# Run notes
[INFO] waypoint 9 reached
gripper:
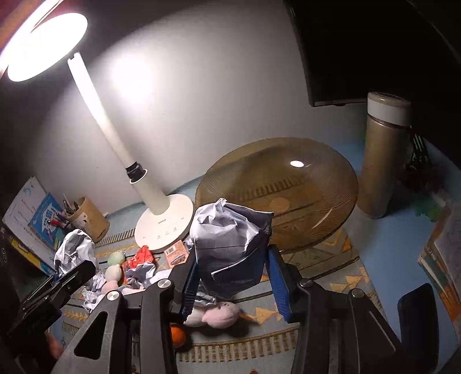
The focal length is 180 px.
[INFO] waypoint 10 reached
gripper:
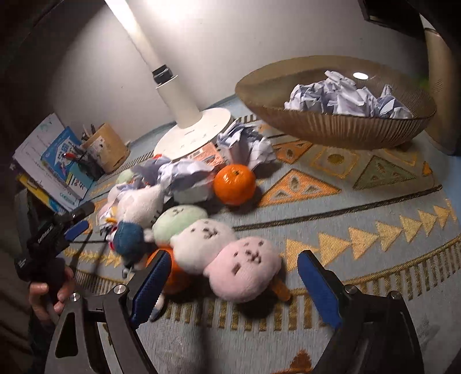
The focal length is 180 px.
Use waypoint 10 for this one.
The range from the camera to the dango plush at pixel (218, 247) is 11.7 cm.
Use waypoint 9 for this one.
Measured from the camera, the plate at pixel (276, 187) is 34.2 cm away.
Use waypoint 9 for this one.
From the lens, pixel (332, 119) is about 34.3 cm away.
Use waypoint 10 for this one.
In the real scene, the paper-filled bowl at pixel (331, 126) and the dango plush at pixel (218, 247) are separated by 11.8 cm, point to point.
